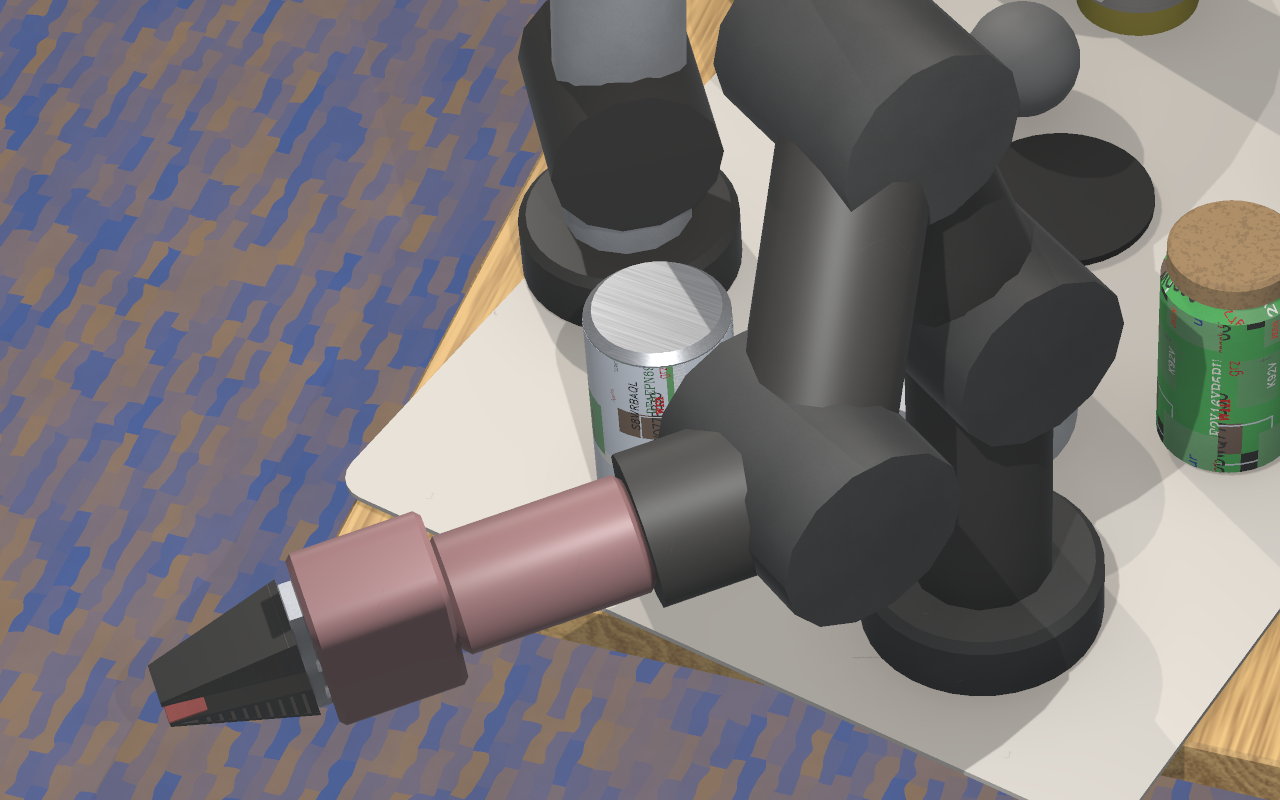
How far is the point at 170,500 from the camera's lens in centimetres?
311.1

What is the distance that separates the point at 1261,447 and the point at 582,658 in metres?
0.95

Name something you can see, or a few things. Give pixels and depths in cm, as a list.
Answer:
- coaster (1081, 192): 225.0 cm

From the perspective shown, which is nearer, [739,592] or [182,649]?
[182,649]

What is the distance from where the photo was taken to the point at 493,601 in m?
1.78

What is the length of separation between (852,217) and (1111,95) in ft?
1.82

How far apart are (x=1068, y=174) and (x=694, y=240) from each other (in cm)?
19.6

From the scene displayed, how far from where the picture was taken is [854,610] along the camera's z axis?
5.919 feet

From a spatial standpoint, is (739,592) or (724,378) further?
(739,592)

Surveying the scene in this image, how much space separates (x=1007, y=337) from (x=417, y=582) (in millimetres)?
288

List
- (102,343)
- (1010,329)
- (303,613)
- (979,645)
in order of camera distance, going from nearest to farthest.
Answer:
(303,613)
(1010,329)
(979,645)
(102,343)

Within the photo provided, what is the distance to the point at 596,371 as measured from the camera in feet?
6.71

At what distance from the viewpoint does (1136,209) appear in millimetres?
2240

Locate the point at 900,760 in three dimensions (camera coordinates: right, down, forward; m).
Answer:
(0.163, 0.226, 2.915)

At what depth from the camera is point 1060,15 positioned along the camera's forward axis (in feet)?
7.48

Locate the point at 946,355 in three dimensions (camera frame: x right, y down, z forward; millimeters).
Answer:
(125, -18, 1891)

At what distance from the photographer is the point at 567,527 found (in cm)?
178.2

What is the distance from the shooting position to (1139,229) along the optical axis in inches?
87.78
